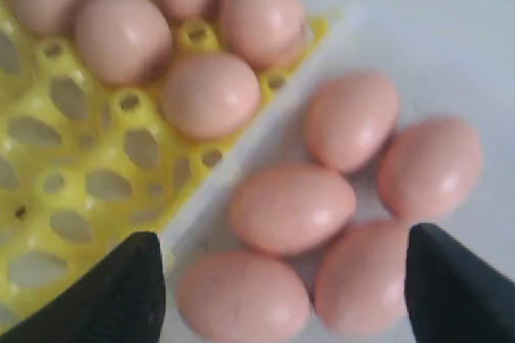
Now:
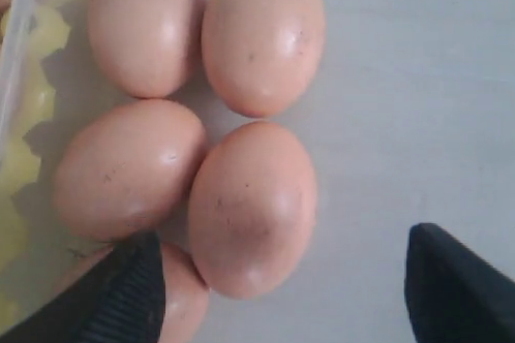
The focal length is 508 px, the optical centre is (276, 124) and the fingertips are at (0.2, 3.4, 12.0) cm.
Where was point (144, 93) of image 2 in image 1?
[330, 163]
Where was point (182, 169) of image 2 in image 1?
[330, 229]
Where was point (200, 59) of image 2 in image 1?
[379, 162]
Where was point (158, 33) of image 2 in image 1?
[362, 132]
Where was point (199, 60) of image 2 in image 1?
[377, 162]
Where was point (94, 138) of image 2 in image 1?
[280, 177]
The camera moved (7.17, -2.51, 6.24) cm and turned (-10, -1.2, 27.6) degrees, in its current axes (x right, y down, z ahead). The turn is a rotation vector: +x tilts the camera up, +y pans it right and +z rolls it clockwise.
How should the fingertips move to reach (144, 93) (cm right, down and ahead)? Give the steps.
Same point in image 1: (330, 163)
Lens distortion: small
Corrected for the turn = (330, 163) rotated by (10, 1.2, -27.6) degrees = (332, 45)
Disparity in x = 332 - 144 = 188 px
Pixels from centre = 332 - 276 = 56 px
Depth = (focal length * move right - pixels from centre * move ahead) / disparity = (508 * 7.17 - 56 * 6.24) / 188 = (3642.36 - 349.44) / 188 = 3292.92 / 188 = 17.5 cm
Right of the camera = (x - centre x) * depth / focal length = (144 - 276) * 17.5 / 508 = -4.5 cm
Down from the camera = (y - centre y) * depth / focal length = (93 - 124) * 17.5 / 508 = -1.1 cm
Offset = (right, down, depth) - fingertips = (-4.5, -1.1, 17.5) - (0.2, 3.4, 12.0) = (-4.7, -4.5, 5.5) cm
Between the fingers? no
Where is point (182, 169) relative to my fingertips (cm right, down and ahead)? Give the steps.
Same point in image 1: (330, 229)
Lens distortion: small
Corrected for the turn = (330, 229) rotated by (10, 1.2, -27.6) degrees = (361, 104)
Disparity in x = 361 - 182 = 179 px
Pixels from centre = 361 - 276 = 85 px
Depth = (focal length * move right - pixels from centre * move ahead) / disparity = (508 * 7.17 - 85 * 6.24) / 179 = (3642.36 - 530.4) / 179 = 3111.96 / 179 = 17.4 cm
Right of the camera = (x - centre x) * depth / focal length = (182 - 276) * 17.4 / 508 = -3.2 cm
Down from the camera = (y - centre y) * depth / focal length = (169 - 124) * 17.4 / 508 = 1.5 cm
Offset = (right, down, depth) - fingertips = (-3.2, 1.5, 17.4) - (0.2, 3.4, 12.0) = (-3.4, -1.9, 5.4) cm
Between the fingers? no
